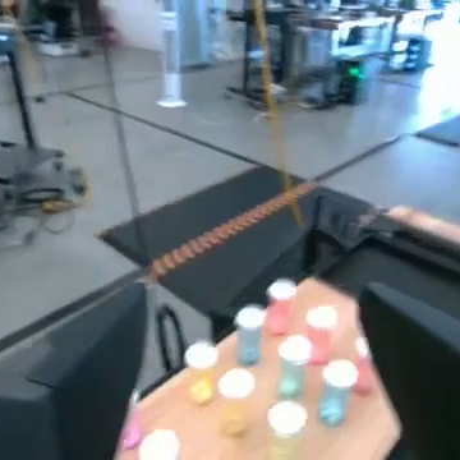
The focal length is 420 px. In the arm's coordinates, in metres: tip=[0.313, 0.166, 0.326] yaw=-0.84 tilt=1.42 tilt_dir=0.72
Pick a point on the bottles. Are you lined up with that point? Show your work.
Bottles: at (286, 364)
Spot straight below the gripper: below the image
Gap right in the image ≈ 0.060 m
Gap up in the image ≈ 0.196 m
Image right, in the arm's axes = (cos(yaw), sin(yaw)) = (cos(-0.84), sin(-0.84)) = (0.667, -0.745)
Image up, in the arm's axes = (-sin(yaw), cos(yaw)) = (0.745, 0.667)
Move = gap right × image right + gap up × image up = 0.060 × (0.667, -0.745) + 0.196 × (0.745, 0.667) = (0.186, 0.086) m
Target = tip + move = (0.313, 0.166) + (0.186, 0.086) = (0.499, 0.252) m
Distance to move = √(0.186² + 0.086²) = 0.205 m
Lined up (within 0.02 m)? 0.205 ≥ 0.02, so no
